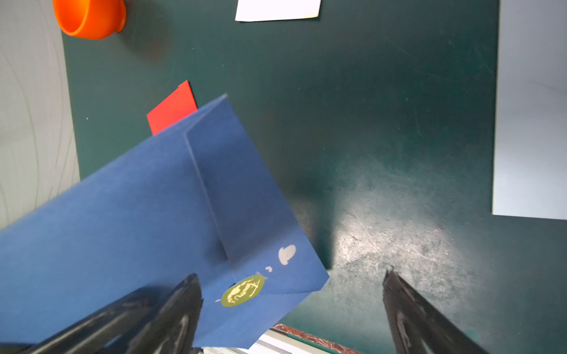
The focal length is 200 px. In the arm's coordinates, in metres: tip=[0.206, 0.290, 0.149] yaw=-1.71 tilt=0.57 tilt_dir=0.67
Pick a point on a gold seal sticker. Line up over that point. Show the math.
Gold seal sticker: pixel (242, 291)
Where the gripper would land: (342, 213)
Offset right in the picture: about -0.044 m
Offset up in the picture: about -0.026 m
Picture right, in the arm's axes = (cos(yaw), sin(yaw)) = (cos(-1.71), sin(-1.71)) = (-0.139, -0.990)
Picture up, in the arm's axes = (-sin(yaw), cos(yaw)) = (0.990, -0.139)
Move = offset right * picture right + offset up * picture up = -0.044 * (-0.139, -0.990) + (-0.026) * (0.990, -0.139) = (-0.020, 0.047) m
Target = tip + move = (0.206, 0.290) + (-0.020, 0.047) = (0.186, 0.337) m
Distance to move = sqrt((-0.020)^2 + 0.047^2) = 0.051 m
Lined up to begin with (within 0.02 m)? 0.051 >= 0.02, so no
